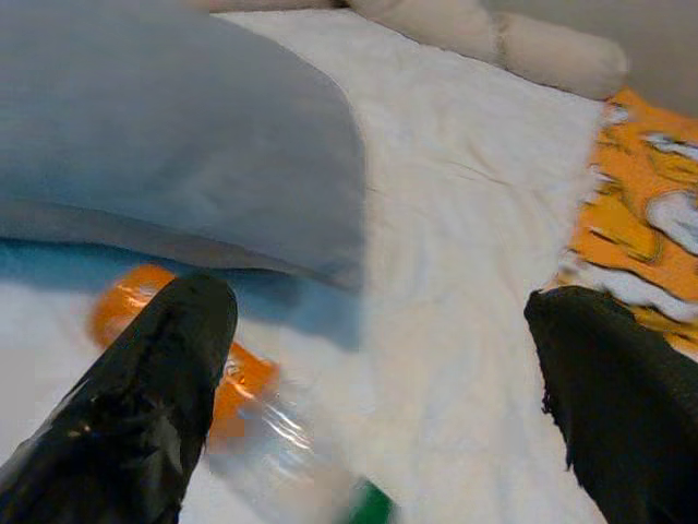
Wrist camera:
Operator: Where along the depth axis is the spot at pixel (283, 335), counting from the camera? Tell me briefly.
Robot: Estimated at 0.296 m.
Operator: Where along the depth axis is the plastic bottle at (235, 411), counting from the camera? Tell me briefly.
Robot: Estimated at 0.218 m.
Operator: Where along the depth axis is the spot at pixel (492, 499), counting from the camera? Tell me briefly.
Robot: Estimated at 0.246 m.
Operator: Where along the depth axis is the spot at pixel (305, 278), counting from the camera? Tell me briefly.
Robot: Estimated at 0.337 m.
Operator: Where along the depth axis is the spot at pixel (317, 168), counting from the camera? Tell me briefly.
Robot: Estimated at 0.278 m.
Operator: Where along the depth axis is the spot at pixel (579, 359), counting from the camera? Tell me briefly.
Robot: Estimated at 0.081 m.
